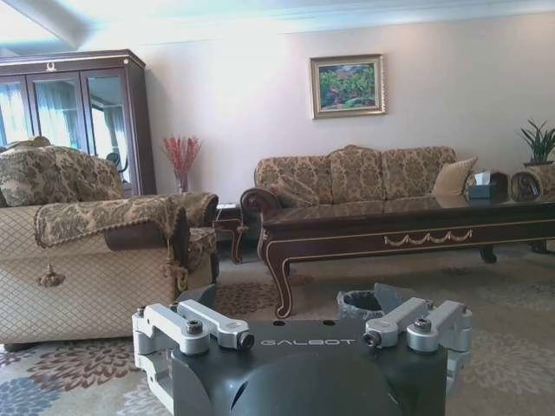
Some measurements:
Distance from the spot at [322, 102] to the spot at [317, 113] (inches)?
approximately 5.1 inches
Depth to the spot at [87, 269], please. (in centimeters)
approximately 150.0 centimeters
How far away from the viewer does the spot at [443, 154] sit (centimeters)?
approximately 343.1 centimeters
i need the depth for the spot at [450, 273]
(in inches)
approximately 90.3 inches
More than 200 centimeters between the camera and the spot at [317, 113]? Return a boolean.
true
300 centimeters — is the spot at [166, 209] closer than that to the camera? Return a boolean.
true
